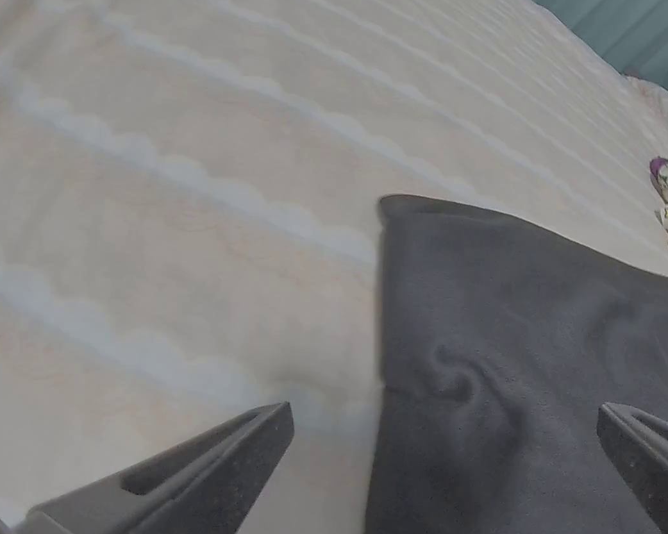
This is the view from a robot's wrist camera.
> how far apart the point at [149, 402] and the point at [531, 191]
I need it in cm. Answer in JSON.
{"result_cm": 27.3}
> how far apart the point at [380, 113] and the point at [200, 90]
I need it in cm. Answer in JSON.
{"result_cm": 11.3}
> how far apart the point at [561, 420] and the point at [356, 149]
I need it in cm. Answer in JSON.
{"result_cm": 18.1}
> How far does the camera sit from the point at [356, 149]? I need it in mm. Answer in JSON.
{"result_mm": 191}
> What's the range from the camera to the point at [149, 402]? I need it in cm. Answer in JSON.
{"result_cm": 11.1}
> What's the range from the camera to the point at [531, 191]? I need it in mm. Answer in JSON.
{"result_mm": 229}
